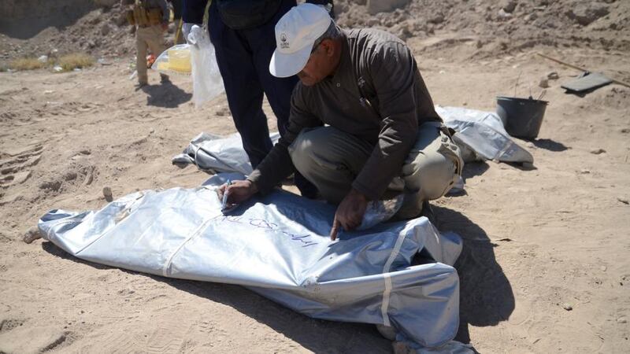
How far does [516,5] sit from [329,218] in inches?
220

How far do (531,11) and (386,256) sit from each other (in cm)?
574

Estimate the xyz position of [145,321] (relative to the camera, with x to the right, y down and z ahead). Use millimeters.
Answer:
(-625, 532, 1863)

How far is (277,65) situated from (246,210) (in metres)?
0.70

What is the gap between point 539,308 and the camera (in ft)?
6.55

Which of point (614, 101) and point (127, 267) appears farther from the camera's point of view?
point (614, 101)

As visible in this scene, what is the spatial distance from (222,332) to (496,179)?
6.63ft

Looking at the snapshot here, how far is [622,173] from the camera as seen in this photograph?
3166mm

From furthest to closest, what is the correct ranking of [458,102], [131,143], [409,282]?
[458,102] > [131,143] > [409,282]

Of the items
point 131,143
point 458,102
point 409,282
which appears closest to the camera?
point 409,282

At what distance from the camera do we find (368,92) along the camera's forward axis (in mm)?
2131

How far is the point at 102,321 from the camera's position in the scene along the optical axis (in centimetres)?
188

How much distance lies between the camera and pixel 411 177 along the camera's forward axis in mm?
2139

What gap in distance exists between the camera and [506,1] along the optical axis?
260 inches

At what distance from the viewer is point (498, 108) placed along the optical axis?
381cm

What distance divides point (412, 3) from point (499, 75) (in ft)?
9.92

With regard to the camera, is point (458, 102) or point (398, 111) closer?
point (398, 111)

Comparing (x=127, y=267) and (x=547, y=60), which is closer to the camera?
(x=127, y=267)

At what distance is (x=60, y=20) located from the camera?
34.4 ft

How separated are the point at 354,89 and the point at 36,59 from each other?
8502mm

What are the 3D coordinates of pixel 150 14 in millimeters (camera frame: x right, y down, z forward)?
(-1943, -1924, 5988)

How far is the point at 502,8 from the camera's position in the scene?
21.7ft

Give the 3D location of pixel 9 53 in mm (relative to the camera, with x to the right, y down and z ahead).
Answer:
(-5777, -2327, 9555)
